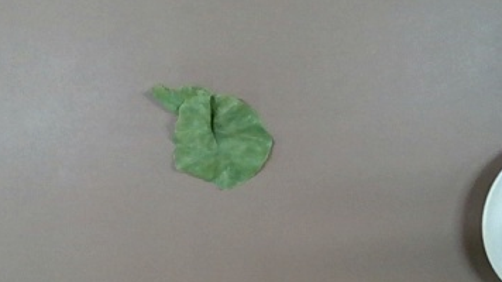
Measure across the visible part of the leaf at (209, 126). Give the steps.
Actual span ≈ 9.4 cm
Edge pixels: (190, 173), (222, 97)
Span in the image = √((222 − 190)² + (173 − 97)²) = 82 px
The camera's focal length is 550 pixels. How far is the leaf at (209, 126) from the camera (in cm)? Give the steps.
Depth = focal length × actual span ÷ span in the image = 550 × 9.4 ÷ 82 = 63.0 cm
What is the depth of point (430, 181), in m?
0.627
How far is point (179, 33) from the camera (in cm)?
61.9
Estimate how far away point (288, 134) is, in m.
0.627
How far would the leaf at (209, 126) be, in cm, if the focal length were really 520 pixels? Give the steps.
Depth = focal length × actual span ÷ span in the image = 520 × 9.4 ÷ 82 = 59.6 cm
